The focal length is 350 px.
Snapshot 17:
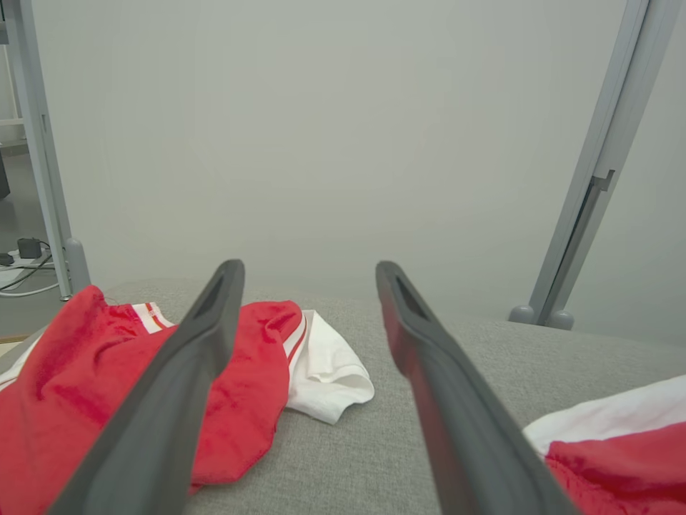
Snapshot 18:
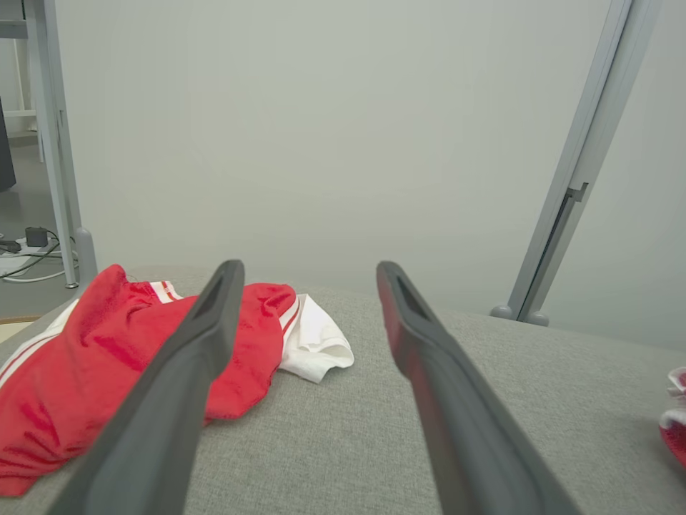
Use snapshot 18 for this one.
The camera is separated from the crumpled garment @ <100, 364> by 204 mm.
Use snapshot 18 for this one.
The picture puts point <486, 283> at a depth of 718 mm.
